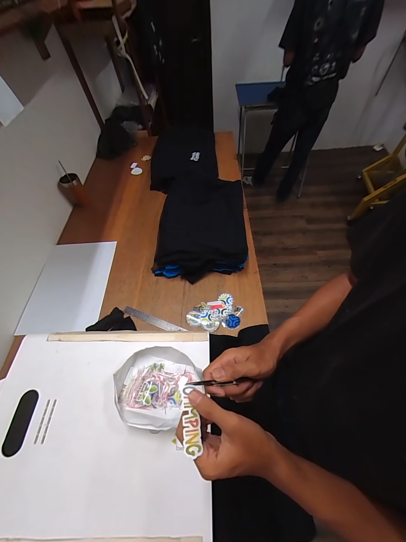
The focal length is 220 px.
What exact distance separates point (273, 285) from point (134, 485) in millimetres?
1506

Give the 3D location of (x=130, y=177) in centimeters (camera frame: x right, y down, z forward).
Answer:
(-41.1, -52.7, 125.1)

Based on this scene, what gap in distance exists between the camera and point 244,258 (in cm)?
80.8

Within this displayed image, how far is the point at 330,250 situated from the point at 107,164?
1.818 meters

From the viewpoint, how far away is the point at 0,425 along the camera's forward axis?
0.481 m

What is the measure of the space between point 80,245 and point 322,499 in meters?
1.084

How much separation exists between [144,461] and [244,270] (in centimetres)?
65.7

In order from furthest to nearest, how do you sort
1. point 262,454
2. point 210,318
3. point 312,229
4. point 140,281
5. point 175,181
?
point 312,229, point 175,181, point 140,281, point 210,318, point 262,454

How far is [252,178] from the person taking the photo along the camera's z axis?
2374 mm

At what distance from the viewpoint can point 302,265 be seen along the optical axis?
6.002ft

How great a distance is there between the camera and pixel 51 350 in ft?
1.855

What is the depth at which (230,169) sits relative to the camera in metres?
1.373

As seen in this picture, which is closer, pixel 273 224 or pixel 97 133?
pixel 97 133

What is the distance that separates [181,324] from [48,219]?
0.796 meters

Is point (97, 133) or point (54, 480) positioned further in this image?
point (97, 133)

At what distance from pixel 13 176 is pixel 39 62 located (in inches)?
21.47

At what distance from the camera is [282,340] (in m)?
0.364

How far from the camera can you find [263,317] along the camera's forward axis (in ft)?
2.507

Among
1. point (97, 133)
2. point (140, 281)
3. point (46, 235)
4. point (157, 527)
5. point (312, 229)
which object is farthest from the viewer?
point (312, 229)

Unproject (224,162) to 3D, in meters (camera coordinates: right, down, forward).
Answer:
(0.136, -0.664, 1.341)

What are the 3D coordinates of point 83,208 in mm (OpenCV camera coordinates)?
(-597, -310, 1109)

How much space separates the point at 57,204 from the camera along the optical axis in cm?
103.1

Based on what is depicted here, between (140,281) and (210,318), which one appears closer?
(210,318)
